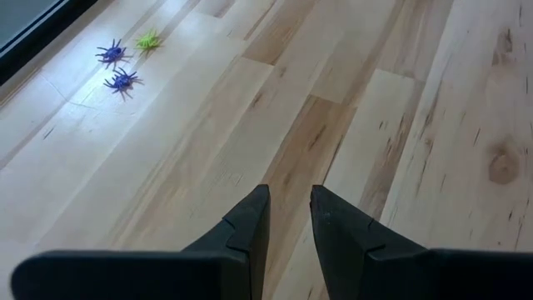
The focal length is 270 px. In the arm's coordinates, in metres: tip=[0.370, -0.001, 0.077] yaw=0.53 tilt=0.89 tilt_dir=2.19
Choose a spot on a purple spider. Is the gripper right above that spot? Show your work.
Purple spider: pixel (113, 54)
Spot straight below the gripper: (298, 244)
Offset right in the picture: about -0.193 m
Offset up in the picture: about 0.206 m
Picture right, in the arm's axes = (cos(yaw), sin(yaw)) = (cos(0.53), sin(0.53)) = (0.863, 0.506)
Picture up, in the arm's axes = (-sin(yaw), cos(yaw)) = (-0.506, 0.863)
Move = offset right * picture right + offset up * picture up = -0.193 * (0.863, 0.506) + 0.206 * (-0.506, 0.863) = (-0.271, 0.080) m
Goal = tip + move = (0.370, -0.001) + (-0.271, 0.080) = (0.099, 0.079) m
Distance to move = sqrt((-0.271)^2 + 0.080^2) = 0.283 m
Lined up (within 0.02 m)? 0.283 >= 0.02, so no
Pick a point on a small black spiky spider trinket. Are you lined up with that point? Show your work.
Small black spiky spider trinket: pixel (122, 79)
Spot straight below the gripper: (298, 244)
Offset right in the picture: about -0.171 m
Offset up in the picture: about 0.166 m
Picture right, in the arm's axes = (cos(yaw), sin(yaw)) = (cos(0.53), sin(0.53)) = (0.863, 0.506)
Picture up, in the arm's axes = (-sin(yaw), cos(yaw)) = (-0.506, 0.863)
Move = offset right * picture right + offset up * picture up = -0.171 * (0.863, 0.506) + 0.166 * (-0.506, 0.863) = (-0.232, 0.057) m
Goal = tip + move = (0.370, -0.001) + (-0.232, 0.057) = (0.138, 0.056) m
Distance to move = sqrt((-0.232)^2 + 0.057^2) = 0.239 m
Lined up (within 0.02 m)? 0.239 >= 0.02, so no
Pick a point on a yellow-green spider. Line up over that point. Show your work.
Yellow-green spider: pixel (148, 42)
Spot straight below the gripper: (298, 244)
Offset right in the picture: about -0.154 m
Offset up in the picture: about 0.220 m
Picture right, in the arm's axes = (cos(yaw), sin(yaw)) = (cos(0.53), sin(0.53)) = (0.863, 0.506)
Picture up, in the arm's axes = (-sin(yaw), cos(yaw)) = (-0.506, 0.863)
Move = offset right * picture right + offset up * picture up = -0.154 * (0.863, 0.506) + 0.220 * (-0.506, 0.863) = (-0.244, 0.112) m
Goal = tip + move = (0.370, -0.001) + (-0.244, 0.112) = (0.126, 0.111) m
Distance to move = sqrt((-0.244)^2 + 0.112^2) = 0.268 m
Lined up before moving (within 0.02 m)? 0.268 >= 0.02, so no
